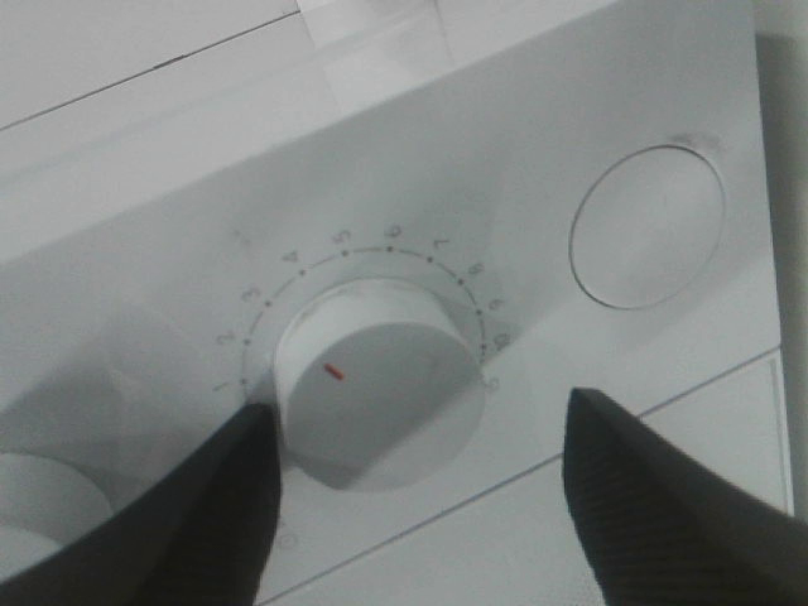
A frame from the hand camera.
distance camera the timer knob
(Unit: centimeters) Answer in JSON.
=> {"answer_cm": 10.7}
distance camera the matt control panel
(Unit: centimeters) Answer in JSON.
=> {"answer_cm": 11.6}
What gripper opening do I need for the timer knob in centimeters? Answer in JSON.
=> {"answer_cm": 3.6}
